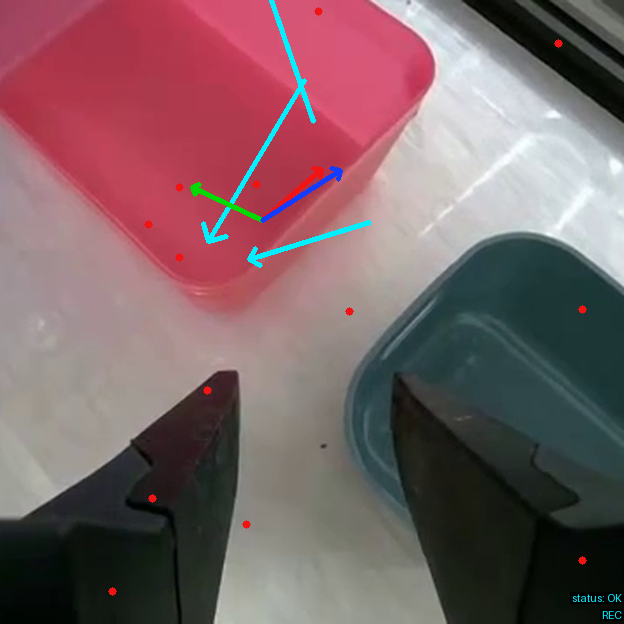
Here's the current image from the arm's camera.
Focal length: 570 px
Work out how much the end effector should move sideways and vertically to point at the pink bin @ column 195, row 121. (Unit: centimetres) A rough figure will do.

left by 5, up by 4

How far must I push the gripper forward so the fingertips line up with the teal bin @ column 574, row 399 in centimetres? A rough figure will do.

11

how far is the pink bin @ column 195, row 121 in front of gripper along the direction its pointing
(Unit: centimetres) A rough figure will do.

18

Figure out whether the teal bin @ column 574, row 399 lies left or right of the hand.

right

